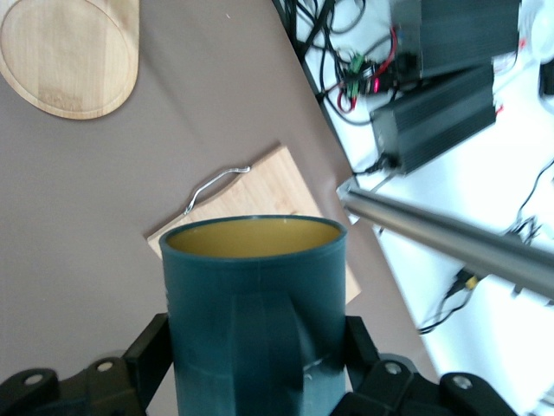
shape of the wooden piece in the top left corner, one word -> Round
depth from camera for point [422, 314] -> Estimated at 79.6 cm.
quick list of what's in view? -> mug, gripper, wooden boards, metal bar, cables, dark electronics boxes
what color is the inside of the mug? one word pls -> Yellow
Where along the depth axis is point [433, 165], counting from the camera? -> 68.2 cm, roughly.
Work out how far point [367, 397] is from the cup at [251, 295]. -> roughly 4.2 cm
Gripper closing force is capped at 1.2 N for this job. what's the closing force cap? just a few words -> 1.2 N
